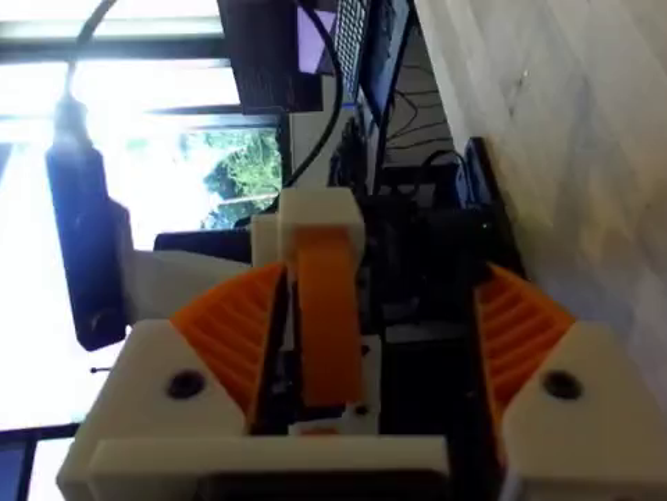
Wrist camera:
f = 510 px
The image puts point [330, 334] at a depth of 6 inches.
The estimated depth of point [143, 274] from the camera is 12 inches.
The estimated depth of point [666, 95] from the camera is 9 inches.
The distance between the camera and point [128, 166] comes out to 130 inches.
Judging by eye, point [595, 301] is 12 inches from the camera.
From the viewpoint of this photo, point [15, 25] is 126 inches away.
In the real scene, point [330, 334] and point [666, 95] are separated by 8 inches, point to point.
